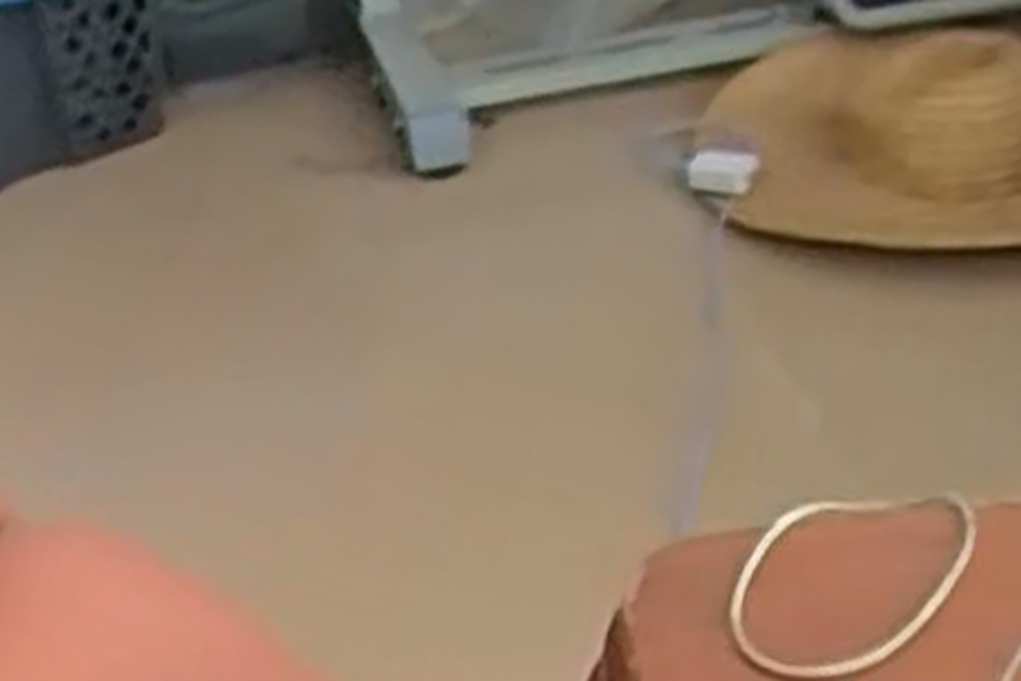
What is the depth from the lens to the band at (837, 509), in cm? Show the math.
Edge pixels: (731, 585), (958, 585)
Actual span across the line of sight ≈ 5.6 cm
Span in pixels = 958 − 731 = 227 px
Focal length ≈ 1750 px
Distance = focal length × actual span ÷ span in pixels = 1750 × 5.6 ÷ 227 = 43.2 cm
